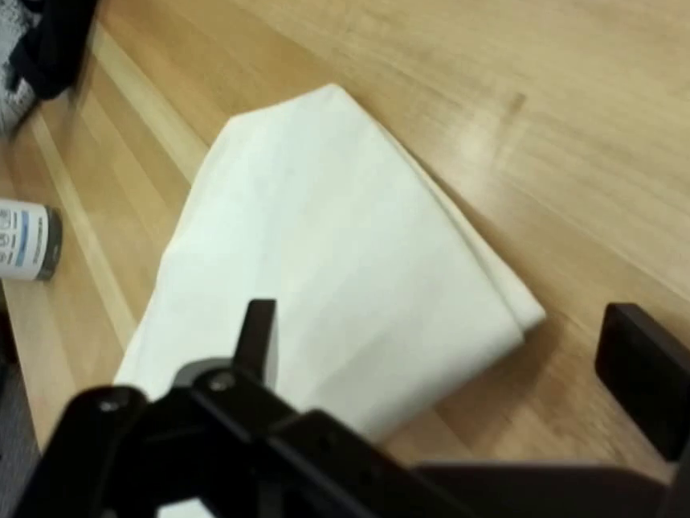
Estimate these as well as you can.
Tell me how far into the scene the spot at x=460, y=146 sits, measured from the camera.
Close to 0.213m.
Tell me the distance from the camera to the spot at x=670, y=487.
About 0.079m.
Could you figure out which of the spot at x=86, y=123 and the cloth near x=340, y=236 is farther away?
It's the spot at x=86, y=123.
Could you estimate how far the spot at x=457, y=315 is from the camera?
Depth: 0.192m.
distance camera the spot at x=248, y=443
Roughly 0.094m from the viewpoint.
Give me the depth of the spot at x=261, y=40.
Somewhere near 0.318m.
